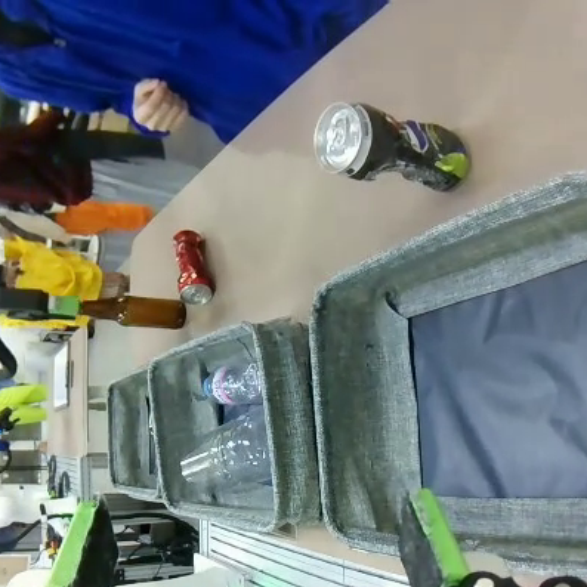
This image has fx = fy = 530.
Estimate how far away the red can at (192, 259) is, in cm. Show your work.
Real span ≈ 12.3 cm
Edge pixels: (190, 231), (197, 304)
Apparent span = √((197 - 190)² + (304 - 231)²) = 73 px
Distance from the camera = focal length × real span / apparent span = 530 × 12.3 / 73 = 89.3 cm
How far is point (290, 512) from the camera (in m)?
0.52
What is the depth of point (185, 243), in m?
0.86
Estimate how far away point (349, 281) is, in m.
0.43
